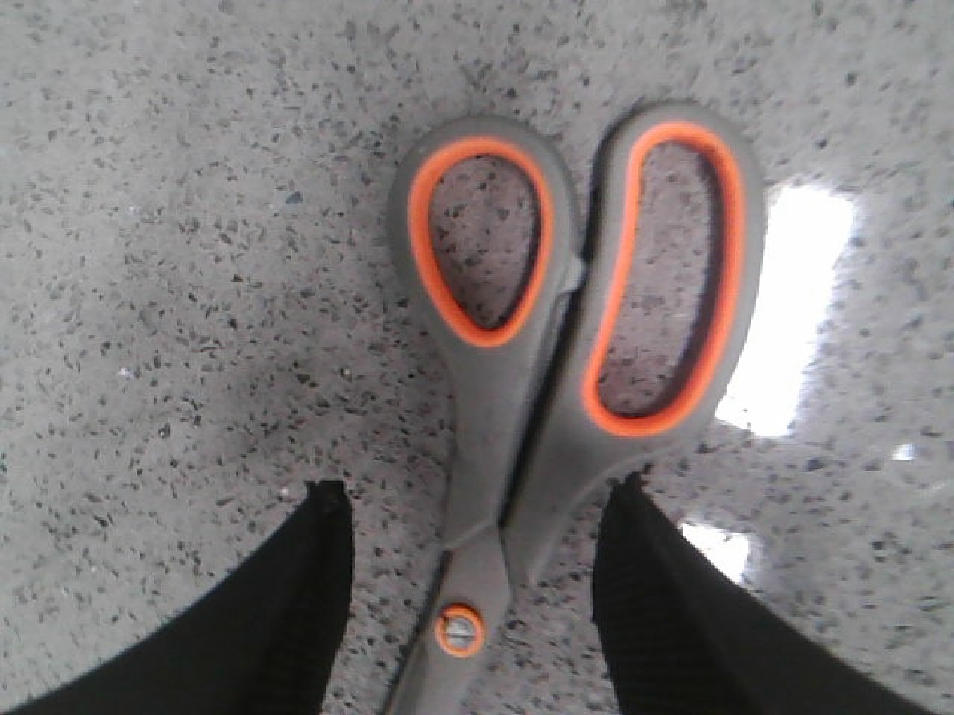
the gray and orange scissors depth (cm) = 15.9
